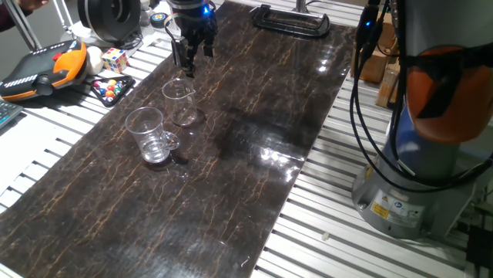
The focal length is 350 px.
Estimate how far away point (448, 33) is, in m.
0.449
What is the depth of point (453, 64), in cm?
45.7
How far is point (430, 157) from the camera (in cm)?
54.8
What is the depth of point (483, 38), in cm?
43.9
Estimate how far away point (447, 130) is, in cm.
49.1
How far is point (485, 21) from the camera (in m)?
0.433
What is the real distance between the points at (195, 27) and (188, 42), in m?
0.040
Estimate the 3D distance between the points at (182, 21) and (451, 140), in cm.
53.0
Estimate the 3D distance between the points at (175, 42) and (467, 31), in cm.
51.2
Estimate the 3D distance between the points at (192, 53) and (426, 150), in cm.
49.3
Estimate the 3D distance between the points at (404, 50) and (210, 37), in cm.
44.6
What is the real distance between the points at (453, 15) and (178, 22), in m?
0.497
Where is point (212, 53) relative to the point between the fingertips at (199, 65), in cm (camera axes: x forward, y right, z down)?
1.6, 2.9, -3.1
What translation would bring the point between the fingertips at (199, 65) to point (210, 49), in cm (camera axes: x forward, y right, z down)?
1.0, 2.5, -3.9
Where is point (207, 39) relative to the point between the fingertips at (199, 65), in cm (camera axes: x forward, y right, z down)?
-0.6, 1.9, -5.9
